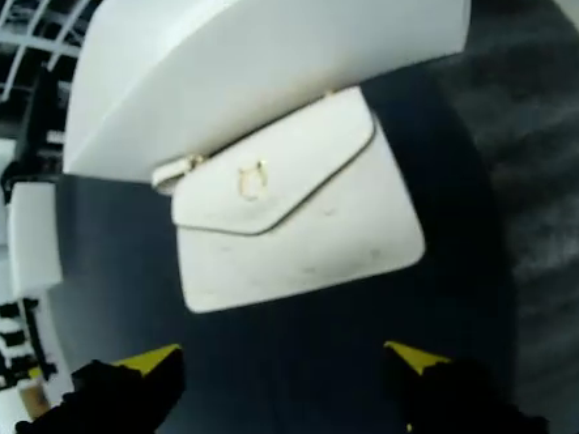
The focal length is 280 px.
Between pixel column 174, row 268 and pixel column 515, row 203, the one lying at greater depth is pixel column 174, row 268.
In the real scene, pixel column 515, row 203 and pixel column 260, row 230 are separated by 0.200 m, point to point.
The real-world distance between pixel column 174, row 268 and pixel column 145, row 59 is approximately 0.293 m.
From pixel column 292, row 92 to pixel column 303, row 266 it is 0.155 m.
